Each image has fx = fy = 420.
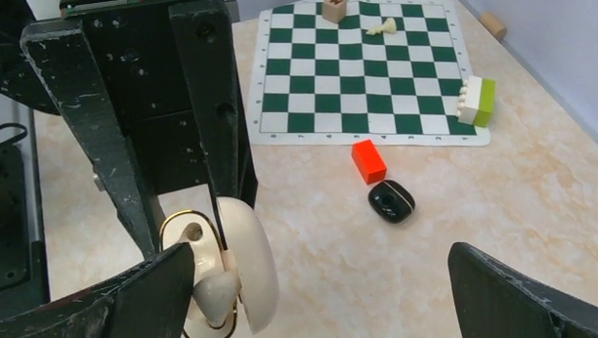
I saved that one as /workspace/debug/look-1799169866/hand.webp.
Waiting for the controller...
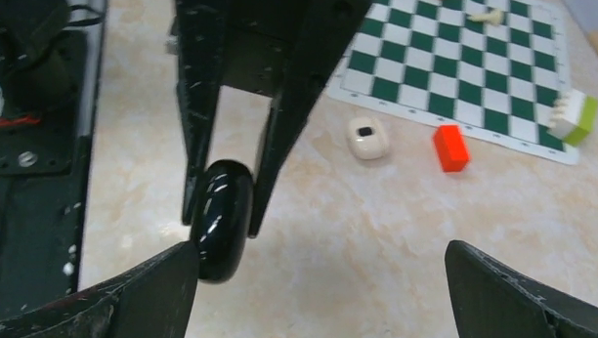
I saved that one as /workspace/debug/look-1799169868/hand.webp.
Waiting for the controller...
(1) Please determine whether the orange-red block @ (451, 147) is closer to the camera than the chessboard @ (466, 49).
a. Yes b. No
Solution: a
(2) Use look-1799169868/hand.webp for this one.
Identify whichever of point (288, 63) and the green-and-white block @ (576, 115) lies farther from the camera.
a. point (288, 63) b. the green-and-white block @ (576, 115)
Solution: b
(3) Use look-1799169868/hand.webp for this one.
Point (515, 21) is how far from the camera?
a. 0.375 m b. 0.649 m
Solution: b
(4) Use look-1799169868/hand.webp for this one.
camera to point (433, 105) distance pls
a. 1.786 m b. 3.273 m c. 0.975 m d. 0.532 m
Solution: d
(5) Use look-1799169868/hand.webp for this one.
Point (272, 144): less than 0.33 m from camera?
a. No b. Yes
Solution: b
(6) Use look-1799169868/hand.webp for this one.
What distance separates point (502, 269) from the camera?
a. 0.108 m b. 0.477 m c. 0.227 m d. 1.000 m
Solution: a
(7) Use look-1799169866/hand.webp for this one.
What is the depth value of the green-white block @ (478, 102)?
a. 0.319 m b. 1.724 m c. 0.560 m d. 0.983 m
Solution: c
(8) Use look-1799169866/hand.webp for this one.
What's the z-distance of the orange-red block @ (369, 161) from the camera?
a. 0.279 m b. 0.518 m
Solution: b
